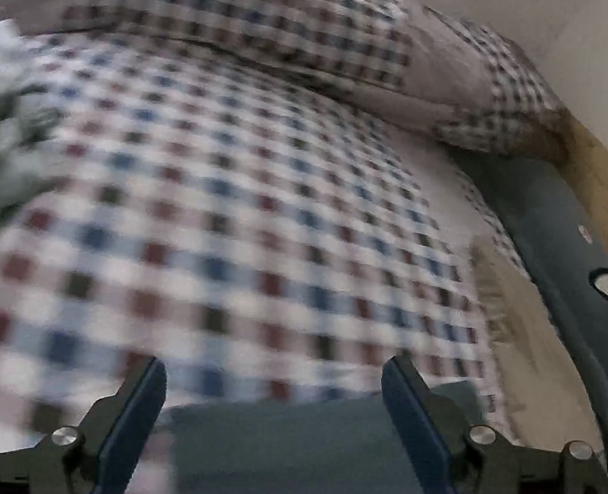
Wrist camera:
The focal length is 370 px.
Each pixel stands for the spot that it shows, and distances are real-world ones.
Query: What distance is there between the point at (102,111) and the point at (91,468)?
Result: They're about 0.395 meters apart.
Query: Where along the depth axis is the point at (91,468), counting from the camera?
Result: That's 0.058 meters.
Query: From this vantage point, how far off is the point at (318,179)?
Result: Estimated at 0.461 meters.
